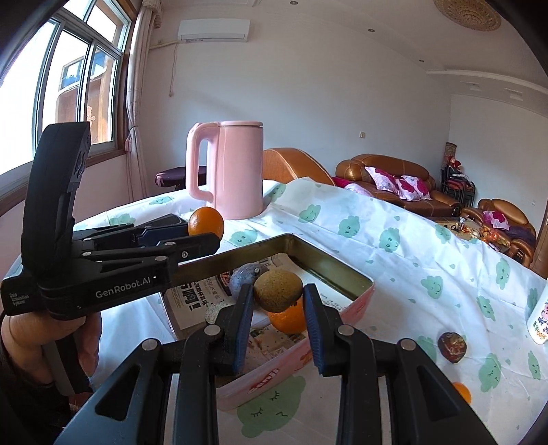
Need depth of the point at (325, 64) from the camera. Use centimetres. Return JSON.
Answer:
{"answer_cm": 198.9}
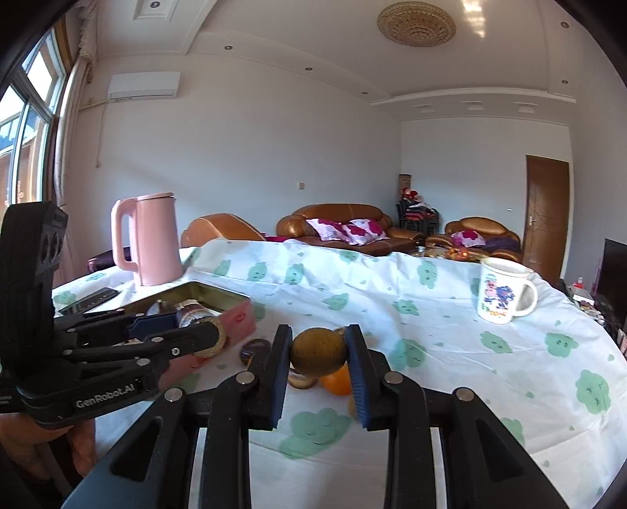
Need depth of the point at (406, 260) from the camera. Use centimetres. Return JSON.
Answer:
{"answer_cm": 48.7}
